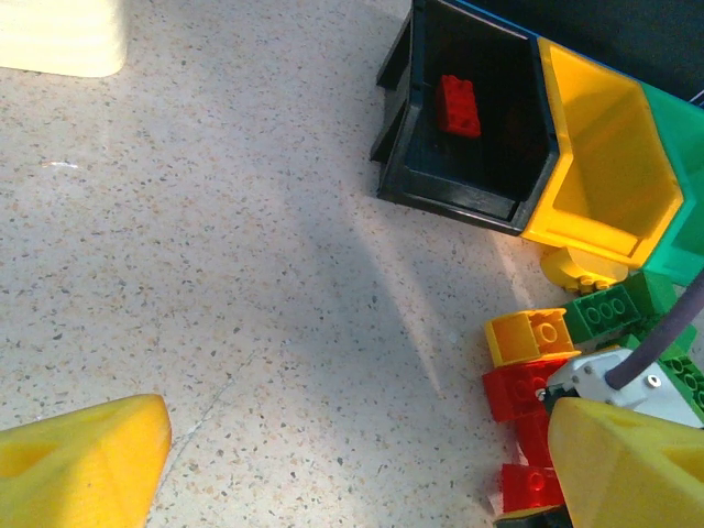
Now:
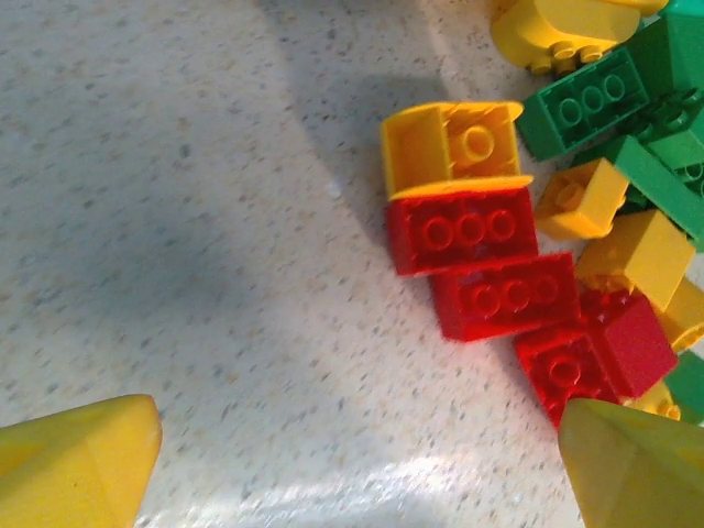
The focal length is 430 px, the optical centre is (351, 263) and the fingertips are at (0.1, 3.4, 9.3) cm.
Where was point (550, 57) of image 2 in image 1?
[578, 283]
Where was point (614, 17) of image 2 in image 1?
[613, 267]
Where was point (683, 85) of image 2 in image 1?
[661, 311]
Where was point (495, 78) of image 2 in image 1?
[544, 290]
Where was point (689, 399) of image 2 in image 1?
out of view
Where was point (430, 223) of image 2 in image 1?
[517, 384]
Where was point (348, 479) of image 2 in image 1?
out of view
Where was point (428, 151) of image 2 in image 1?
[521, 337]
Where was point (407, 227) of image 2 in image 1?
[504, 386]
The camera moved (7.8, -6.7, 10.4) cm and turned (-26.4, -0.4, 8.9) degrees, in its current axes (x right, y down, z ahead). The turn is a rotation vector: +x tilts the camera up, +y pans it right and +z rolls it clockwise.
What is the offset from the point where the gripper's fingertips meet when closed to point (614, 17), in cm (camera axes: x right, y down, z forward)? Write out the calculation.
Same point in image 1: (613, 267)
Lens distortion: small
With the camera's turn undone = (613, 267) rotated by (26.4, 0.4, -8.9) degrees = (634, 5)
Disparity in x = 634 - 614 = 20 px
Pixels from centre = 634 - 351 = 283 px
Depth = (focal length * move right - pixels from centre * move ahead) / disparity = (430 * 7.8 - 283 * 10.4) / 20 = (3354 - 2943.2) / 20 = 410.8 / 20 = 20.5 cm
Right of the camera ≈ 12.7 cm
Down from the camera ≈ -11.9 cm
From the fingertips = (right, down, depth) - fingertips = (12.7, -11.9, 20.5) - (0.1, 3.4, 9.3) = (12.6, -15.3, 11.2) cm
Is that point where the fingertips would close? no
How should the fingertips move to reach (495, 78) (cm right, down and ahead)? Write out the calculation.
Same point in image 1: (544, 290)
Lens distortion: small
With the camera's turn undone = (544, 290) rotated by (26.4, 0.4, -8.9) degrees = (553, 47)
Disparity in x = 553 - 495 = 58 px
Pixels from centre = 553 - 351 = 202 px
Depth = (focal length * move right - pixels from centre * move ahead) / disparity = (430 * 7.8 - 202 * 10.4) / 58 = (3354 - 2100.8) / 58 = 1253.2 / 58 = 21.6 cm
Right of the camera = (x - centre x) * depth / focal length = (495 - 351) * 21.6 / 430 = 7.2 cm
Down from the camera = (y - centre y) * depth / focal length = (78 - 263) * 21.6 / 430 = -9.3 cm
From the fingertips = (right, down, depth) - fingertips = (7.2, -9.3, 21.6) - (0.1, 3.4, 9.3) = (7.1, -12.7, 12.3) cm
Is that point where the fingertips would close? no
